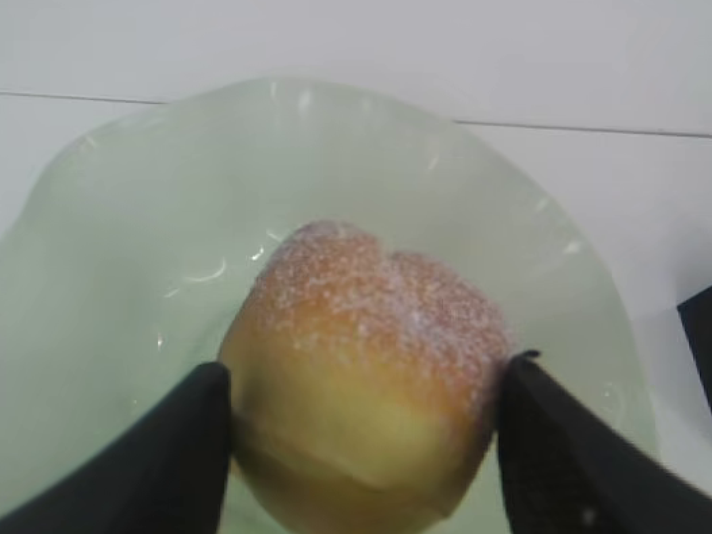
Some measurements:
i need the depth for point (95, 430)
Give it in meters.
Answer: Close to 0.216 metres.
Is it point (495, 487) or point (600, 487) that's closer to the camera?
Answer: The closer one is point (600, 487).
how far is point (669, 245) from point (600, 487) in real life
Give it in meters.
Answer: I'd say 0.288 metres.
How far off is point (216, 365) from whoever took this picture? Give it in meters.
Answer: About 0.117 metres from the camera.
